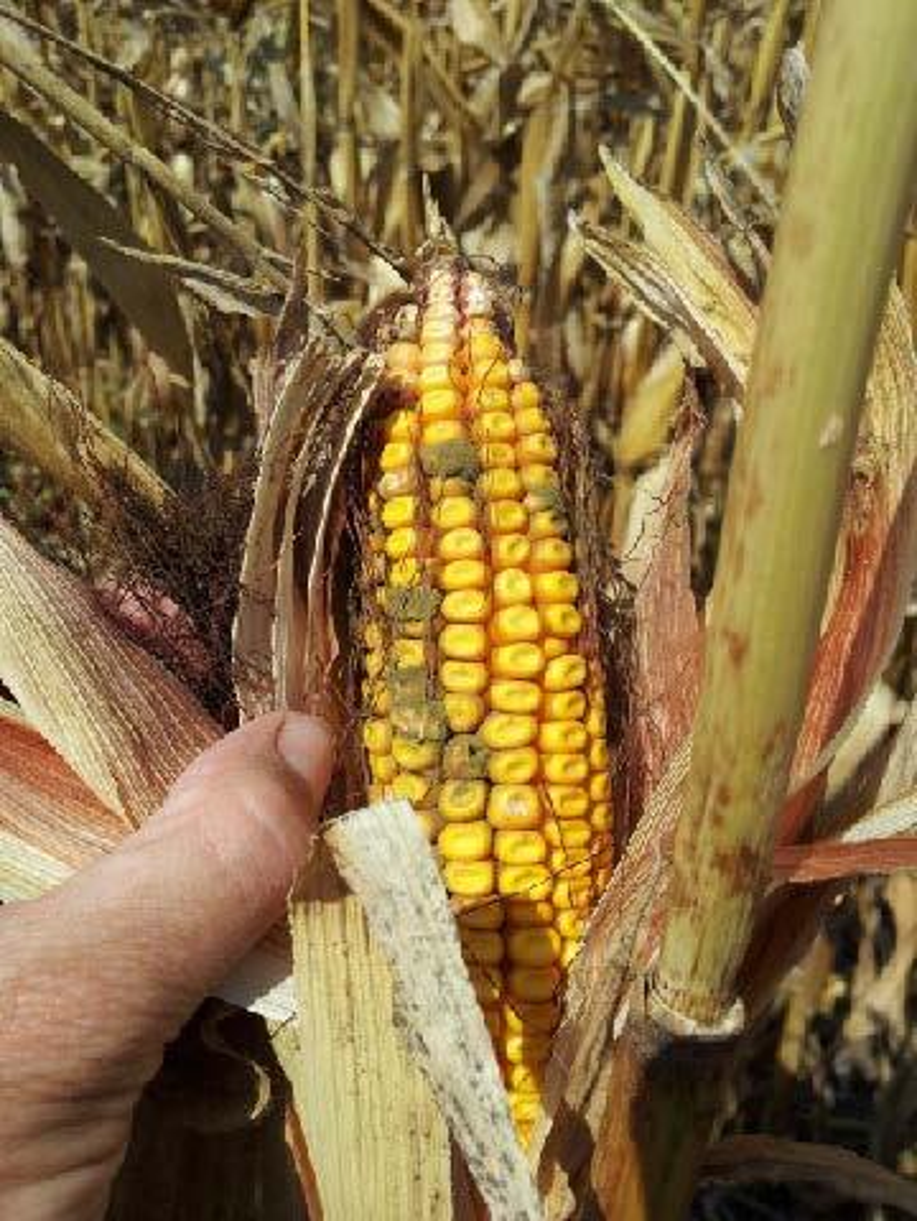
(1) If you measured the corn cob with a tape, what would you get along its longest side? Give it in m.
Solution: 0.165
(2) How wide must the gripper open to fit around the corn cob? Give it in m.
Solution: 0.042
